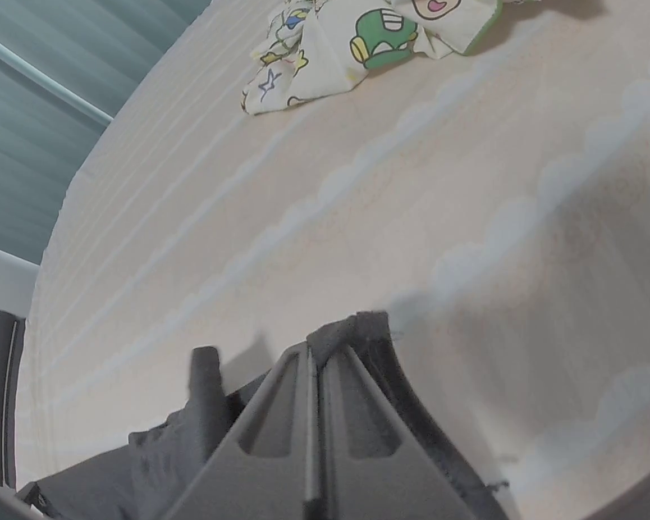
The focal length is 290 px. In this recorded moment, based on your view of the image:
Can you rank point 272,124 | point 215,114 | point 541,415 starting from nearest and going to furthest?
point 541,415
point 272,124
point 215,114

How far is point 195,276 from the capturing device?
216mm

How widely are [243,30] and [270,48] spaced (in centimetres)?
23.1

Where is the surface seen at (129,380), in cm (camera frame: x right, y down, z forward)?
(-17.5, 11.8, 23.3)

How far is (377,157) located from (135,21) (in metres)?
1.451

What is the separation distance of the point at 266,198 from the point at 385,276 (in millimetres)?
103

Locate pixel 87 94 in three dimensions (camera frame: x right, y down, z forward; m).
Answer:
(-1.175, -0.749, 1.003)

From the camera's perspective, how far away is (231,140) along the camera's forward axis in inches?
9.76

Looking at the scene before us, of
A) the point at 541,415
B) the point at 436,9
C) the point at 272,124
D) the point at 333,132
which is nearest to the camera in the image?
the point at 541,415

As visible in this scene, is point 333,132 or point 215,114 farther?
point 215,114

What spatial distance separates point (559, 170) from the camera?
98mm

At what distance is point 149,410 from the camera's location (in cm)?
20.5

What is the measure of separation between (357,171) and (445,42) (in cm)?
9.7

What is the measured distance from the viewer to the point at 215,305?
0.633 ft

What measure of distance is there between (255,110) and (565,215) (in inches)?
9.08

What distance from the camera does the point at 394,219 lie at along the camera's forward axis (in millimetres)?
137

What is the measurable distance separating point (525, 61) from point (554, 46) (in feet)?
0.066

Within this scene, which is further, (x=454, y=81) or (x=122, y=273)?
(x=122, y=273)

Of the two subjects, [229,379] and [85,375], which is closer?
[229,379]

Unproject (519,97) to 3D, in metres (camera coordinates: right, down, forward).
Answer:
(0.097, -0.073, 0.112)

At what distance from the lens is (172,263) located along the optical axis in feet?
0.796

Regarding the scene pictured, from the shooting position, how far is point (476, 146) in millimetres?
122

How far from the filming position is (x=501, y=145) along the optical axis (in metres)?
0.114
